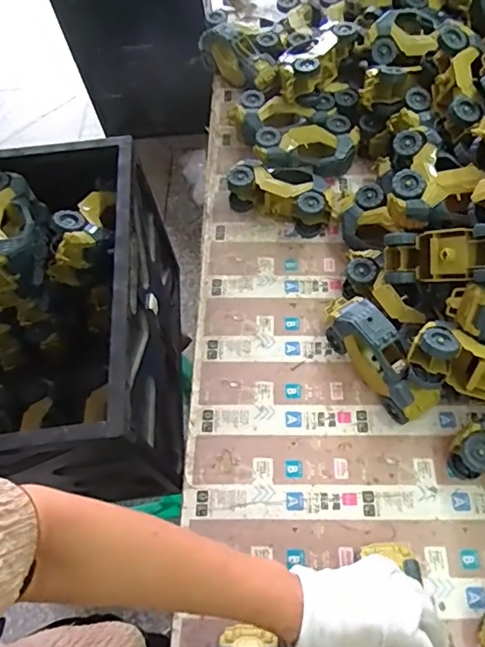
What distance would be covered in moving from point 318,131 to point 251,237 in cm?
19.8

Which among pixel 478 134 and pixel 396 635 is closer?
pixel 396 635

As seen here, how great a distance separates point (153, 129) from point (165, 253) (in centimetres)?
117.9

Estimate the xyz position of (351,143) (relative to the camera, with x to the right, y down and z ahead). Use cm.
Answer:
(16.4, -27.0, 74.8)

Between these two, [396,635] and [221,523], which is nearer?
[396,635]

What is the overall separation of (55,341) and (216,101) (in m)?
0.502

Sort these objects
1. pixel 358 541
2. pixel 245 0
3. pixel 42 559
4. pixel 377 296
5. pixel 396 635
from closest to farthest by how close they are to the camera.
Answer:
pixel 42 559, pixel 396 635, pixel 358 541, pixel 377 296, pixel 245 0

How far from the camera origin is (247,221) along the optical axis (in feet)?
2.509

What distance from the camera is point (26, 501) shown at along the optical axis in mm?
328

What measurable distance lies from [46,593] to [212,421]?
0.972 ft

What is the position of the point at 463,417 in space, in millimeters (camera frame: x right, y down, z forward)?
(271, 115, 611)

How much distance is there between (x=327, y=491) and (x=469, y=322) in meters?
0.247

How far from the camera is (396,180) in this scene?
1.945 feet

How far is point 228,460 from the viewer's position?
1.985 ft

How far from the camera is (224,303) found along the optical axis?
2.311 ft

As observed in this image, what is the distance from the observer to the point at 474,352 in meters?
0.522

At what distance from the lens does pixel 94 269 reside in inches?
27.65

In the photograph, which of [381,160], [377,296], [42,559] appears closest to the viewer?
[42,559]

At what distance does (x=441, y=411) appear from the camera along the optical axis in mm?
613

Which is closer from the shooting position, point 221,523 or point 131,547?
point 131,547

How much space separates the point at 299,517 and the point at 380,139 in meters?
0.555

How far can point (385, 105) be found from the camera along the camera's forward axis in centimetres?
74.2

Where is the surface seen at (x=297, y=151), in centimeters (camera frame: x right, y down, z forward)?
(8.5, -26.3, 76.8)
